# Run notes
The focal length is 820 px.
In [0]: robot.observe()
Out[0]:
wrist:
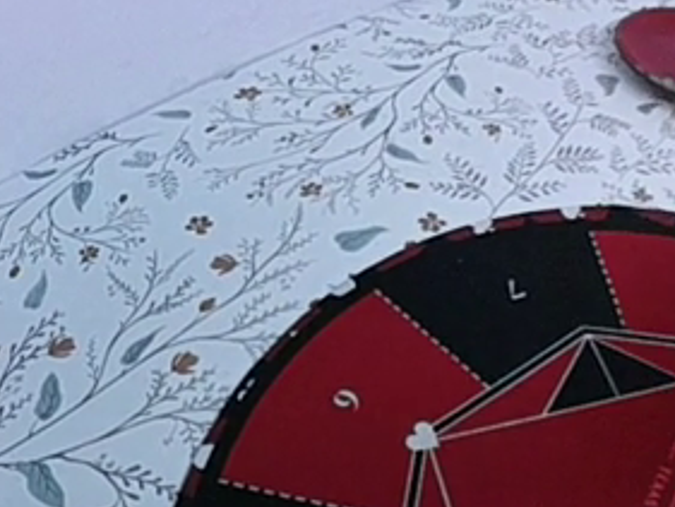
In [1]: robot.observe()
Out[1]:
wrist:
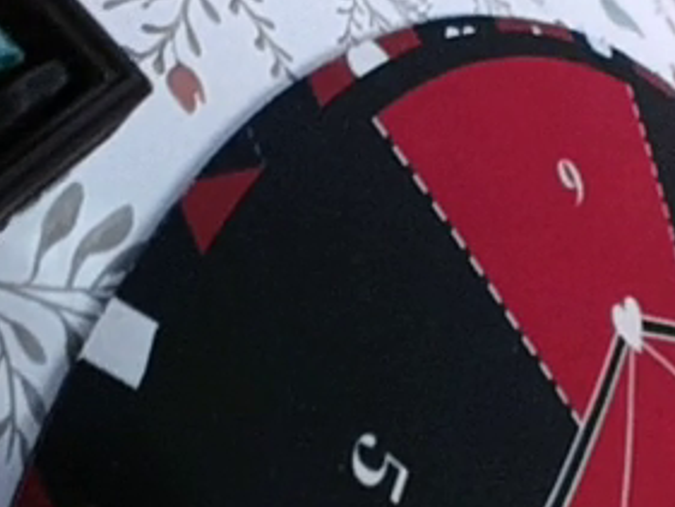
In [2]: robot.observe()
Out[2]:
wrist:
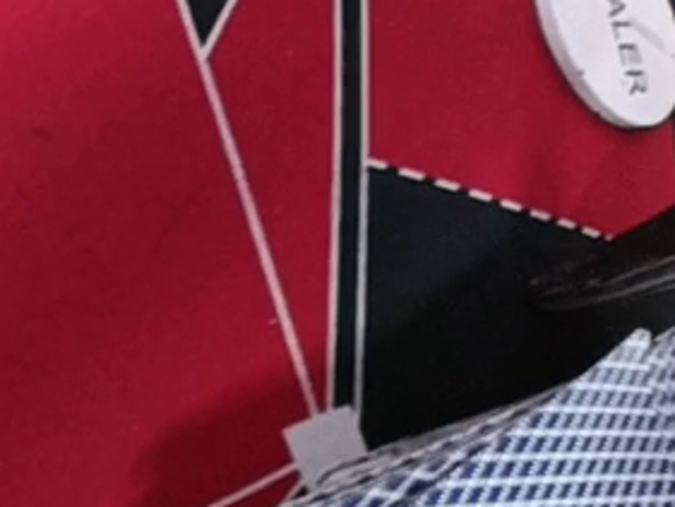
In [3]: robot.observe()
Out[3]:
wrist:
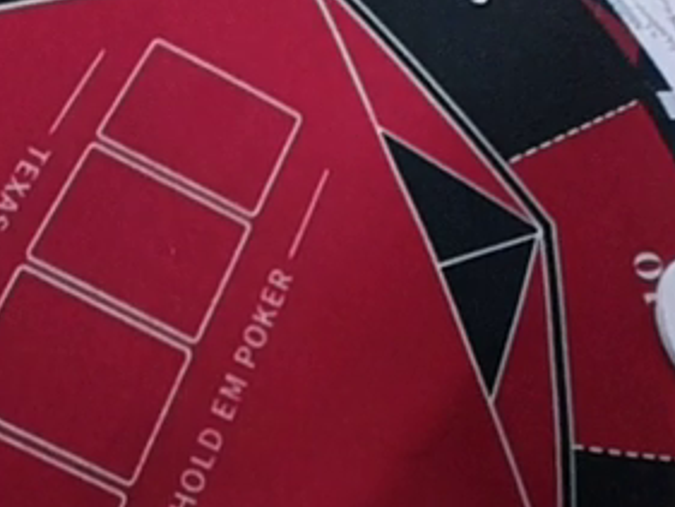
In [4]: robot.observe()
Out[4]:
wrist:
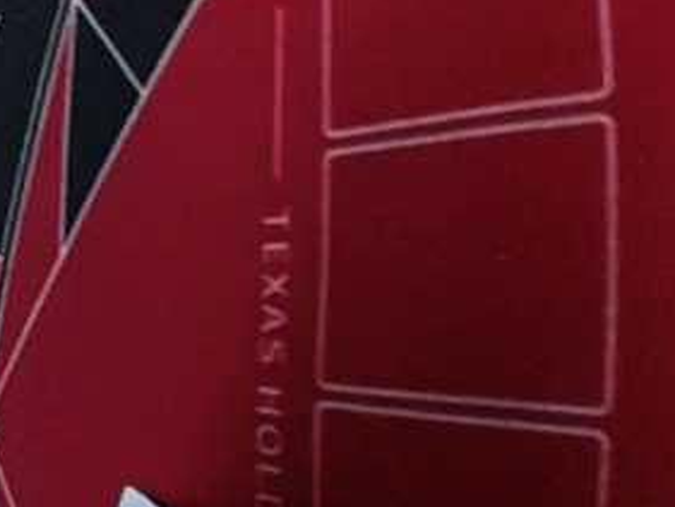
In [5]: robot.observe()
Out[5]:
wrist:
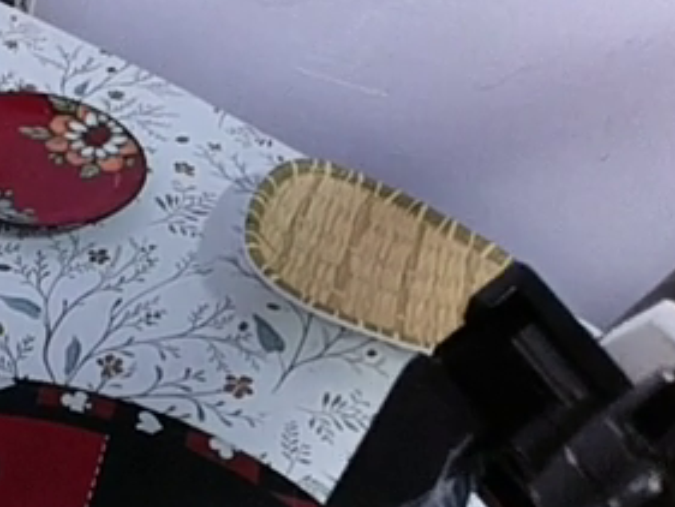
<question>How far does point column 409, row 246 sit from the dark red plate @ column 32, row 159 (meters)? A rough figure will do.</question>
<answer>Roughly 0.28 m.</answer>
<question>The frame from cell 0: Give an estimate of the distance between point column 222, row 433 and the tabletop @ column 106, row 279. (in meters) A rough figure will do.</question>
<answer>It's about 0.14 m.</answer>
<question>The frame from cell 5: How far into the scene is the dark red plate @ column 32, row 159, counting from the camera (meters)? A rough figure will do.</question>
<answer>I'd say 0.54 m.</answer>
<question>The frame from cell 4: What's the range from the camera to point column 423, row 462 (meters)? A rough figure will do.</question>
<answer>Roughly 0.11 m.</answer>
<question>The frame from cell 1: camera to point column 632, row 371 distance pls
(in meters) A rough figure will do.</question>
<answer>It's 0.22 m away.</answer>
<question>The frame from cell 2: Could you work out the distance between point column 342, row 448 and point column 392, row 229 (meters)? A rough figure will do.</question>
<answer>Roughly 0.04 m.</answer>
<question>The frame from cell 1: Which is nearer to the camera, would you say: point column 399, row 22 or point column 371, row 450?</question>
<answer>Point column 371, row 450 is in front.</answer>
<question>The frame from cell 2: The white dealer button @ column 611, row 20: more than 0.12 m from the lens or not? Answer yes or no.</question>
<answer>Yes.</answer>
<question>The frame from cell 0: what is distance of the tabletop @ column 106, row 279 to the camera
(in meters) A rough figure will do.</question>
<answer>About 0.47 m.</answer>
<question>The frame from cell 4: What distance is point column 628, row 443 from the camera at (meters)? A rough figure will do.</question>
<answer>About 0.09 m.</answer>
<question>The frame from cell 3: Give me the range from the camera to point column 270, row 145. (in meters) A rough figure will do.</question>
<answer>Its depth is about 0.22 m.</answer>
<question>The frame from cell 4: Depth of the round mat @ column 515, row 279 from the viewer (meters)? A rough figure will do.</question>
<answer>Looks like 0.10 m.</answer>
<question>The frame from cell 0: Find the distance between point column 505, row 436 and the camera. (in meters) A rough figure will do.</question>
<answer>Around 0.38 m.</answer>
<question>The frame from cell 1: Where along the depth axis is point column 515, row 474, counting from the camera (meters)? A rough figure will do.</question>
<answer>Roughly 0.17 m from the viewpoint.</answer>
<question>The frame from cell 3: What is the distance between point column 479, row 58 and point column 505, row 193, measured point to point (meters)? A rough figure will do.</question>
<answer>Straight line: 0.05 m.</answer>
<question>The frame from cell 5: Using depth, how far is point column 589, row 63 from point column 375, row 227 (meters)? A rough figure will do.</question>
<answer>About 0.22 m apart.</answer>
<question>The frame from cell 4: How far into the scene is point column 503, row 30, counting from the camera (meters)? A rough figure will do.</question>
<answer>It's 0.10 m away.</answer>
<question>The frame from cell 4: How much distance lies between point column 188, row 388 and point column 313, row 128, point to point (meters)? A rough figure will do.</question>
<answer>I get 0.05 m.</answer>
